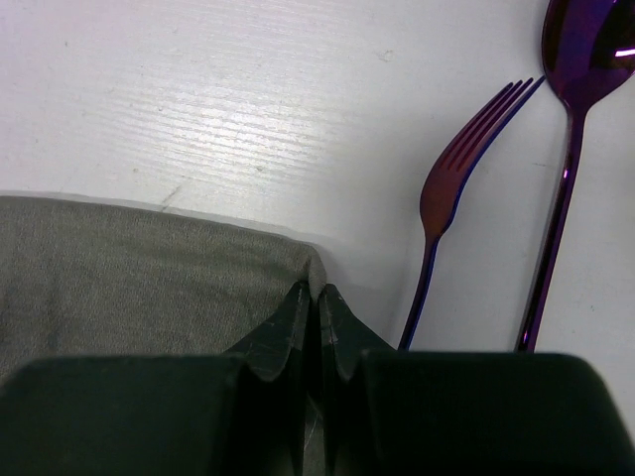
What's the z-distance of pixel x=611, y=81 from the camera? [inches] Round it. 5 in
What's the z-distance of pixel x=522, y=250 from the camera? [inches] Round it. 6 in
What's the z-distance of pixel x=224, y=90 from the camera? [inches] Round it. 6 in
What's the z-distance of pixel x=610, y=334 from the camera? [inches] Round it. 6 in
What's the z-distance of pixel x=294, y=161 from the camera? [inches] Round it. 6 in
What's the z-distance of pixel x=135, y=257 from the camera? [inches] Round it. 6 in
